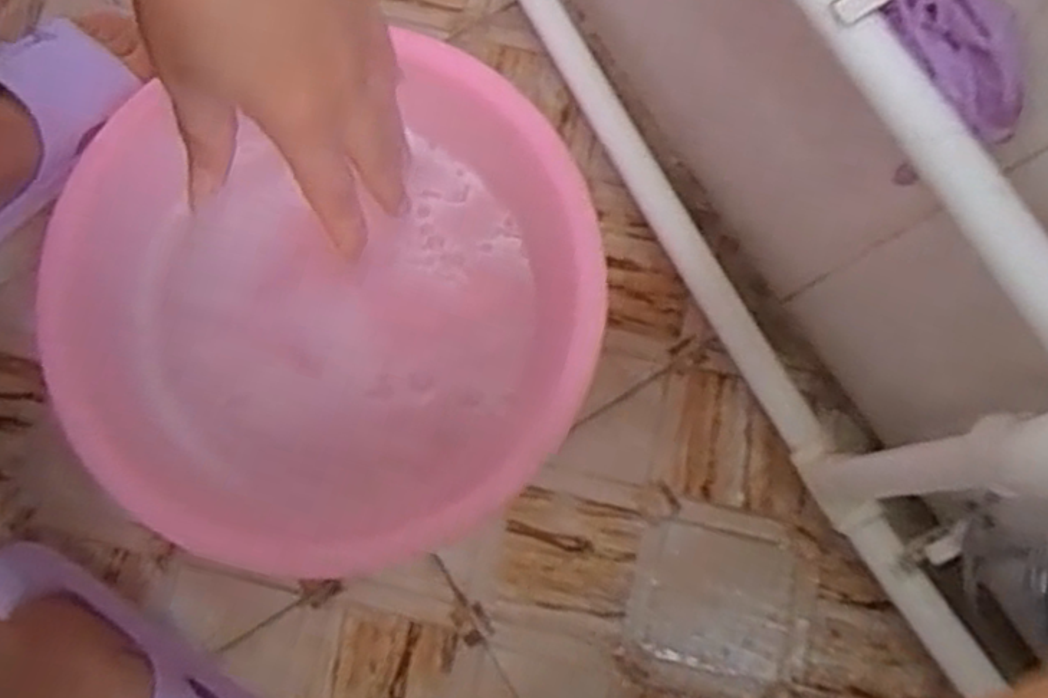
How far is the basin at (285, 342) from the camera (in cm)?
62.6
